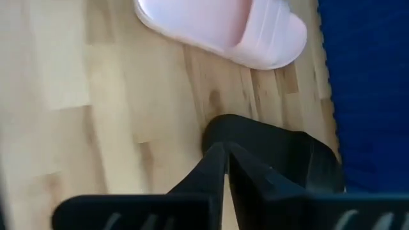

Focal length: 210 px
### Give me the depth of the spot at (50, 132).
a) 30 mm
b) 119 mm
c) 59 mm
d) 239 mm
d

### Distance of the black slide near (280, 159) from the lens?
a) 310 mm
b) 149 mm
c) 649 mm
a

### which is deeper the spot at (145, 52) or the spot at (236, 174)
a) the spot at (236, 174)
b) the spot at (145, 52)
b

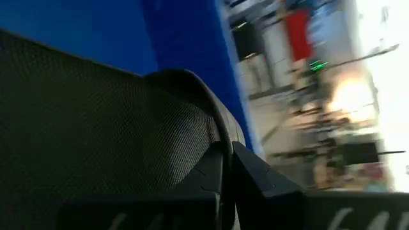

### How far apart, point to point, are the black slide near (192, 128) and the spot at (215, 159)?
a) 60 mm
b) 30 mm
a

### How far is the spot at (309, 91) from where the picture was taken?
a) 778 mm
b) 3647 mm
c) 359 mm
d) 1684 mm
b

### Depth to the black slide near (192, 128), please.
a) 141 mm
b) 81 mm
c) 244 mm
a

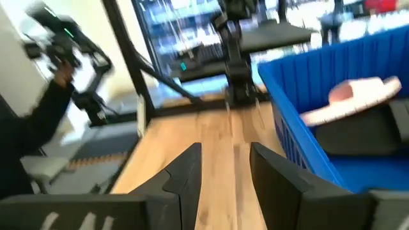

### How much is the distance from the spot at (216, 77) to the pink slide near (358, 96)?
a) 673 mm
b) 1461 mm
a

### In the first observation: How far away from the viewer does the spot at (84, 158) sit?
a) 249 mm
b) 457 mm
a

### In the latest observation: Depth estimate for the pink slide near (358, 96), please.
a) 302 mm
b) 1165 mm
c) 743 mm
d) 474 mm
d

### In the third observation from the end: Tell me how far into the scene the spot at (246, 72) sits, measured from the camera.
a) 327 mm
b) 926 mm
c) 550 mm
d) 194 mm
a

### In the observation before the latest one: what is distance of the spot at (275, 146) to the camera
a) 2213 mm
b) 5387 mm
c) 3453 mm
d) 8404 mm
c

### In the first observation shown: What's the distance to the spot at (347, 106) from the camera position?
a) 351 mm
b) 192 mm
a

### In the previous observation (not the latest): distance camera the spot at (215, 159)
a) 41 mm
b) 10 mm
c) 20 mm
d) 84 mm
d

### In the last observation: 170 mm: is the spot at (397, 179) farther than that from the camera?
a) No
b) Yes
b

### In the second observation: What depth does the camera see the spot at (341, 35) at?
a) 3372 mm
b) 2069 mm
a

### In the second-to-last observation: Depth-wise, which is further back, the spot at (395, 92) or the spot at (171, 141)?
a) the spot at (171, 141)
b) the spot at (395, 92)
b

